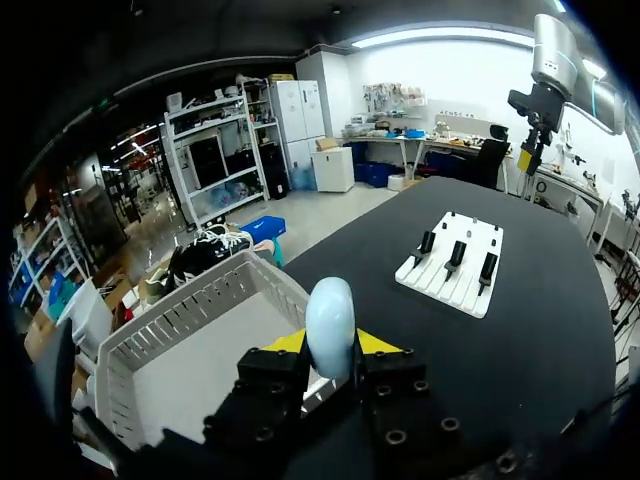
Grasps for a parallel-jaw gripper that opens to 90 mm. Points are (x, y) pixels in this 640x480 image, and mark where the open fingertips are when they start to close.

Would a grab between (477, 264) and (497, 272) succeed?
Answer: Yes

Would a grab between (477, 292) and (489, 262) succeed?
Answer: Yes

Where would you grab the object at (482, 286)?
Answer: [[473, 273], [496, 282]]

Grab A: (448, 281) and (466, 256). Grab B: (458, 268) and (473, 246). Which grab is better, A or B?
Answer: A

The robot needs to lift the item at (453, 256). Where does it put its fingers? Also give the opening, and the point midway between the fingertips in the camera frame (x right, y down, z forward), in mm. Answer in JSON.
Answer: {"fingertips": [[443, 261], [465, 270]], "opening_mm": 42, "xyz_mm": [199, 24, 310]}

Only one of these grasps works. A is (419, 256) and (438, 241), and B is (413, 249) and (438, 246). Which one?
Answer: B

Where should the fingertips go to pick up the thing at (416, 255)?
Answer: [[413, 246], [439, 253]]

